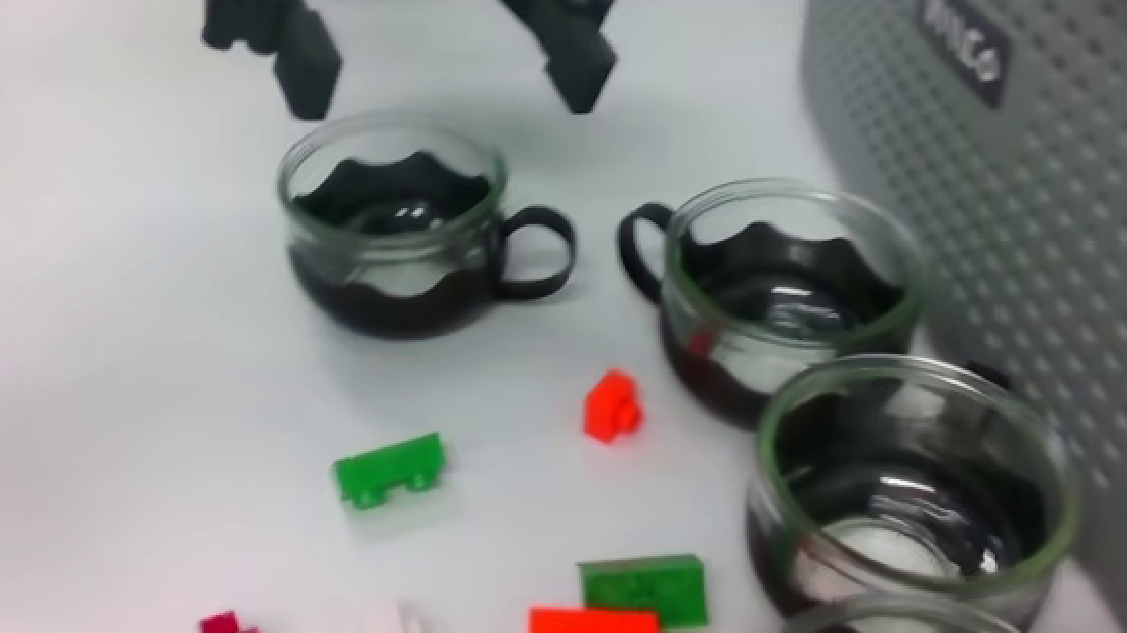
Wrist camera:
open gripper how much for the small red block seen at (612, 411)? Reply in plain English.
0.019 metres

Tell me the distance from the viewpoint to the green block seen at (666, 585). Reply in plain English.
Its depth is about 0.314 metres.

